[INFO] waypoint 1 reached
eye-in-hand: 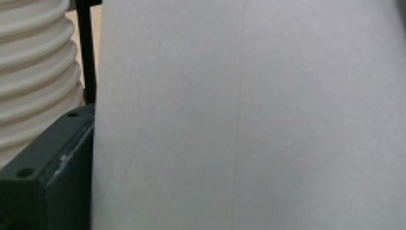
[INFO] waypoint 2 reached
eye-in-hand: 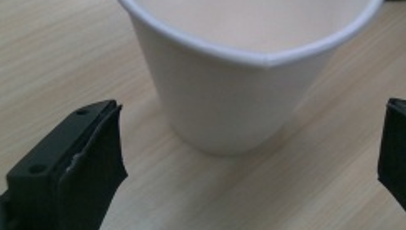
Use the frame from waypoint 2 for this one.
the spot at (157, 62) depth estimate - 4.5 inches
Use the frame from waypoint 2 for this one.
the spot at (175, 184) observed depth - 6.6 inches
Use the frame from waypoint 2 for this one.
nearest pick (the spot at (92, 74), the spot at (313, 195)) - the spot at (313, 195)
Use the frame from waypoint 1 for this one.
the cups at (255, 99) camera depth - 2.1 inches
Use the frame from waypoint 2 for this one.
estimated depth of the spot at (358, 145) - 7.1 inches
